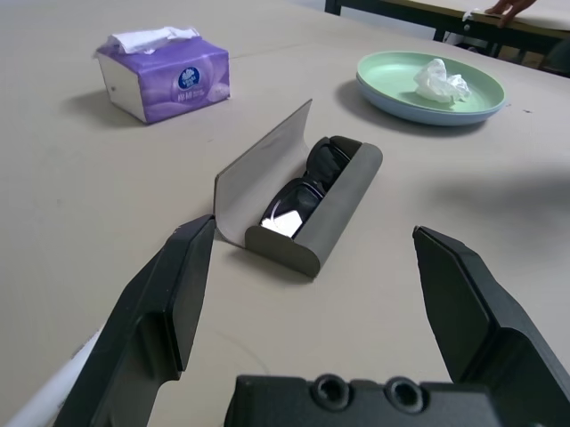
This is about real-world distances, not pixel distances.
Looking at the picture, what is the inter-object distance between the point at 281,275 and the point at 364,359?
78 millimetres

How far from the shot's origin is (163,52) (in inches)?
15.41

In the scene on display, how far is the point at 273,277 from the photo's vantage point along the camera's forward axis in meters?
0.246

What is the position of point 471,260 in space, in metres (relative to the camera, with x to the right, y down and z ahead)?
(0.052, 0.012, 0.097)

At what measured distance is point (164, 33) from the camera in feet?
1.319

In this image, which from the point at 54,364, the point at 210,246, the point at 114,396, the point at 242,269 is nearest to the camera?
the point at 114,396

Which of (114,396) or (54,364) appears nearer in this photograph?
(114,396)

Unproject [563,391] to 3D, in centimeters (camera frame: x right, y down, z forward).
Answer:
(5.1, 3.2, 6.4)

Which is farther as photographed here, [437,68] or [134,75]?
[437,68]

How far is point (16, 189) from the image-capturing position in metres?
0.300

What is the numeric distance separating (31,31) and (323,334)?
75.2cm

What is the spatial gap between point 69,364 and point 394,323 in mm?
189

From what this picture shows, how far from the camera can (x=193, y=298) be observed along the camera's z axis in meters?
0.099

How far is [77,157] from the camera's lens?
0.340m

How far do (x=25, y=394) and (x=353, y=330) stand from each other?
0.599 feet

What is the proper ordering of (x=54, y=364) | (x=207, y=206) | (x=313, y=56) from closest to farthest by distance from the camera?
1. (x=54, y=364)
2. (x=207, y=206)
3. (x=313, y=56)

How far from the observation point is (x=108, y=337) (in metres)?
0.070

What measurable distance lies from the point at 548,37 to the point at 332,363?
46.06 inches

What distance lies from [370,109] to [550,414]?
43.4 centimetres

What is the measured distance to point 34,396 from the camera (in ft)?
0.585

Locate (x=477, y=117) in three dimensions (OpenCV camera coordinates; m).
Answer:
(0.233, -0.119, 0.418)

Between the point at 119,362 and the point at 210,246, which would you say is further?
the point at 210,246

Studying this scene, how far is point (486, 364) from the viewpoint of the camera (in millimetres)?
81
